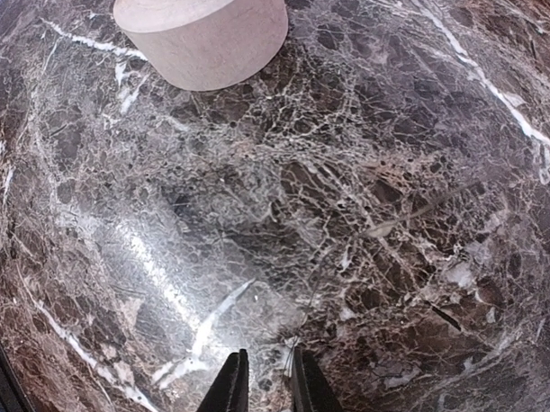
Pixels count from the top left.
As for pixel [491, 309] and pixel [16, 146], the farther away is pixel [16, 146].
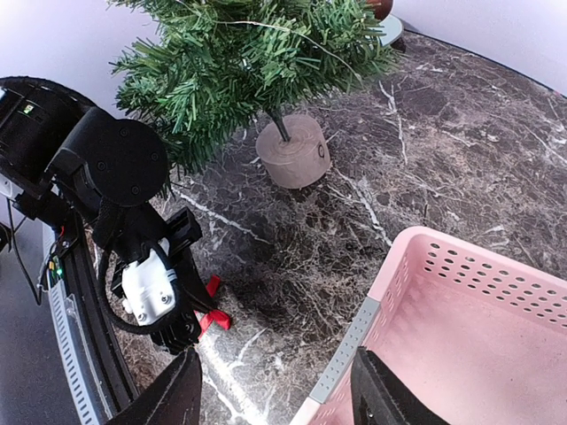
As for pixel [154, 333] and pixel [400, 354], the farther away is pixel [400, 354].
